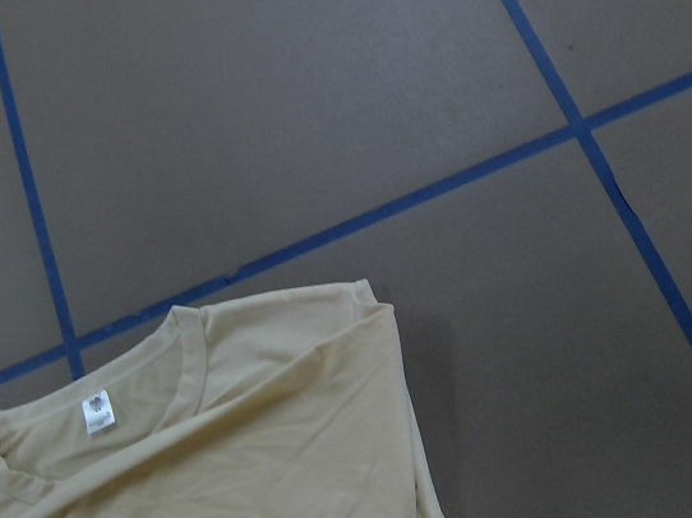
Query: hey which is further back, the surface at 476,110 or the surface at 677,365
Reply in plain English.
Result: The surface at 476,110, it's more distant.
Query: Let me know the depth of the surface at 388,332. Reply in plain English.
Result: Depth: 38.4 cm.
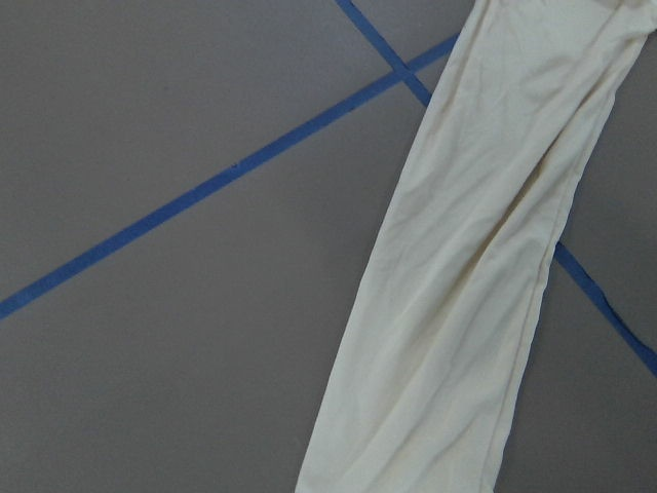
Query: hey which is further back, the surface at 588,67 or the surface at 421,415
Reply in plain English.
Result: The surface at 588,67, it's more distant.
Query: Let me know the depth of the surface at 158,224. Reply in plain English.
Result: Depth: 29.8 cm.
